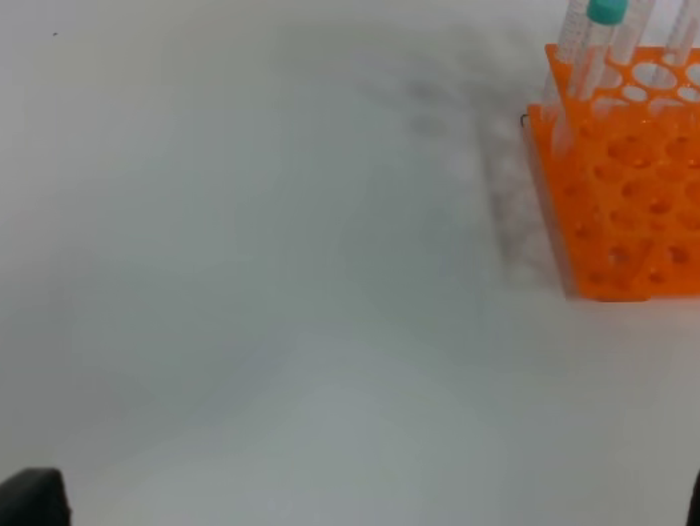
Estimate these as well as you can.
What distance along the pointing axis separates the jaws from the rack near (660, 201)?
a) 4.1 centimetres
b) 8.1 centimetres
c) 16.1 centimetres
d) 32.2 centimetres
d) 32.2 centimetres
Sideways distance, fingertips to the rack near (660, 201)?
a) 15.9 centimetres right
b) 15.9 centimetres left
a) 15.9 centimetres right
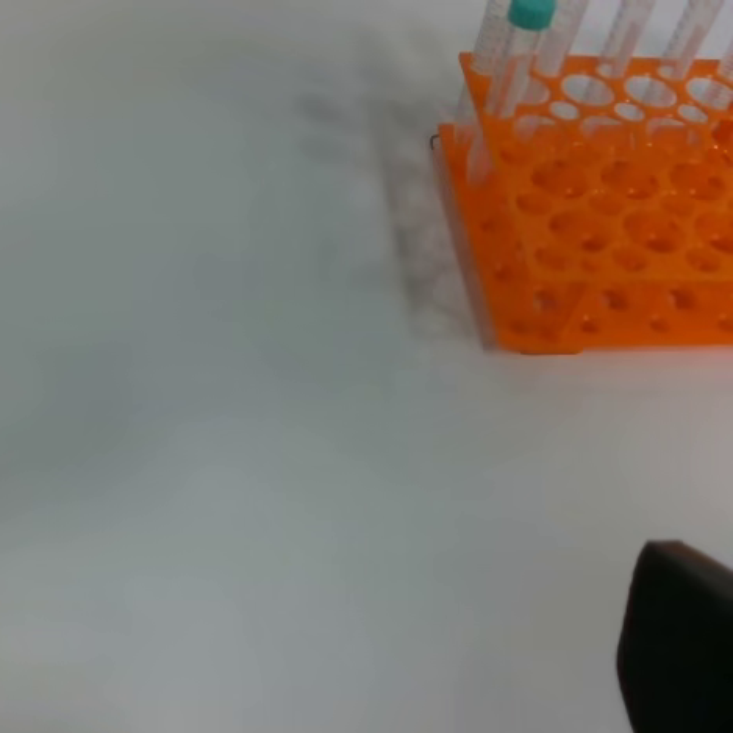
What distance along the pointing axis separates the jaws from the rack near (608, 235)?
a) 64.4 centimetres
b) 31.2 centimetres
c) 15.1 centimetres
b) 31.2 centimetres
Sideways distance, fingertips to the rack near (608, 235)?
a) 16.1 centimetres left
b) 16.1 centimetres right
b) 16.1 centimetres right
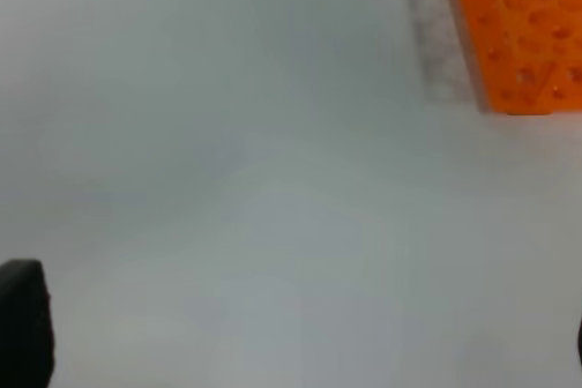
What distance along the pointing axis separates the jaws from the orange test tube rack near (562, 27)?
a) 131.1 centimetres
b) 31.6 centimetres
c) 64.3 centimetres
b) 31.6 centimetres
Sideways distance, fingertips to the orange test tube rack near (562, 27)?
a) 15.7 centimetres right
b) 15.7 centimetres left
a) 15.7 centimetres right
